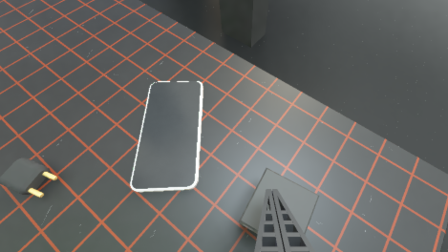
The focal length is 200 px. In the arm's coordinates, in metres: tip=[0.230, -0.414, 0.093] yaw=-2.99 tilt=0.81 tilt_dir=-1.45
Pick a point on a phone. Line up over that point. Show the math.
Phone: at (169, 138)
Where the gripper would land if lowered vertically: (266, 197)
Error right in the image ~ -0.108 m
Error up in the image ~ 0.074 m
Image right, in the arm's axes = (cos(yaw), sin(yaw)) = (cos(-2.99), sin(-2.99)) = (-0.989, -0.151)
Image up, in the arm's axes = (-sin(yaw), cos(yaw)) = (0.151, -0.989)
Move = error right * image right + error up * image up = -0.108 * (-0.989, -0.151) + 0.074 * (0.151, -0.989) = (0.118, -0.057) m
New position = tip + move = (0.230, -0.414) + (0.118, -0.057) = (0.348, -0.471) m
Length of the move = sqrt(0.118**2 + (-0.057)**2) = 0.131 m
Lined up before the move (within 0.02 m)? 0.131 >= 0.02, so no
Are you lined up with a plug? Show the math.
Plug: at (26, 177)
Where the gripper would land if lowered vertically: (266, 197)
Error right in the image ~ -0.245 m
Error up in the image ~ 0.025 m
Image right, in the arm's axes = (cos(yaw), sin(yaw)) = (cos(-2.99), sin(-2.99)) = (-0.989, -0.151)
Image up, in the arm's axes = (-sin(yaw), cos(yaw)) = (0.151, -0.989)
Move = error right * image right + error up * image up = -0.245 * (-0.989, -0.151) + 0.025 * (0.151, -0.989) = (0.246, 0.012) m
New position = tip + move = (0.230, -0.414) + (0.246, 0.012) = (0.476, -0.402) m
Length of the move = sqrt(0.246**2 + 0.012**2) = 0.246 m
Lined up (within 0.02 m)? 0.246 >= 0.02, so no
